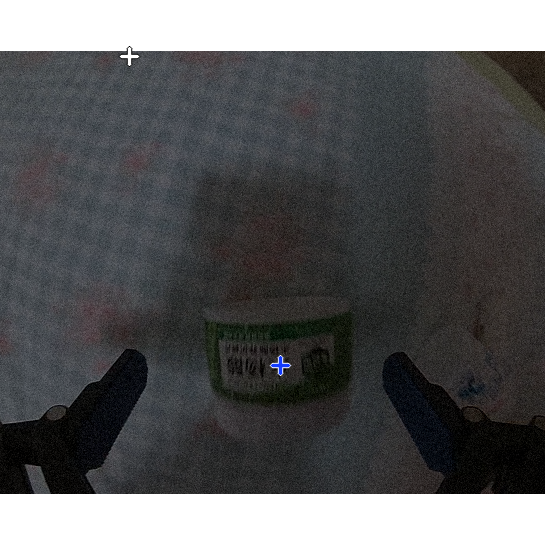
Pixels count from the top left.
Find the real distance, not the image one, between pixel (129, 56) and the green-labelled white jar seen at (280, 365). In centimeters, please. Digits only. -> 20.4
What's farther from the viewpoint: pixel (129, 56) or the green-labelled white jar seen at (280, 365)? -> pixel (129, 56)
